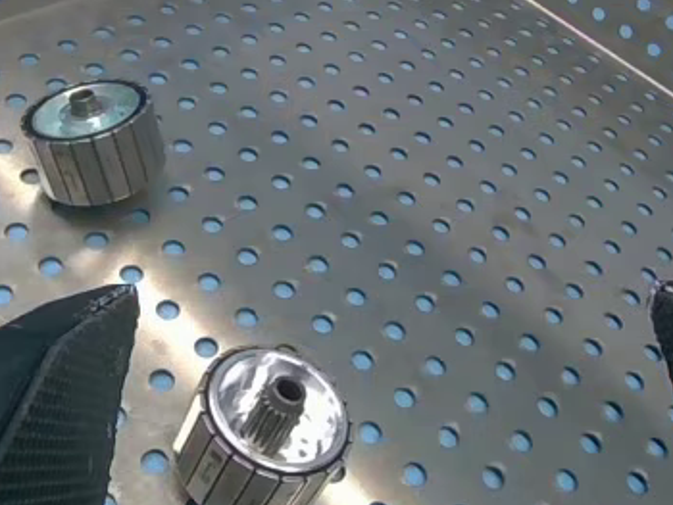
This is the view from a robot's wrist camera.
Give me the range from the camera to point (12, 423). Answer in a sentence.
From the viewpoint of this photo, point (12, 423) is 6.6 cm away.
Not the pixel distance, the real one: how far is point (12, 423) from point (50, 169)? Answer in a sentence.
The estimated distance from point (50, 169) to point (12, 423) is 17.4 cm.
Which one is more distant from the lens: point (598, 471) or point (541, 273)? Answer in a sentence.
Comparing point (541, 273) and point (598, 471), the more distant object is point (541, 273).
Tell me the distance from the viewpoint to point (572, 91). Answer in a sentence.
The range from the camera to point (572, 91) is 36.3 cm.
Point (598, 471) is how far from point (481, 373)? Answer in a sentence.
The 3D distance between point (481, 373) and point (598, 471) comes to 4.4 cm.
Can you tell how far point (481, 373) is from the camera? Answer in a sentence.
The estimated depth of point (481, 373) from the camera is 24.3 cm.
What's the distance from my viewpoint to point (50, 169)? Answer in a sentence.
Point (50, 169) is at a depth of 22.5 cm.
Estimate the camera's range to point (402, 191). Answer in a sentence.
In this image, the depth of point (402, 191) is roughly 28.6 cm.
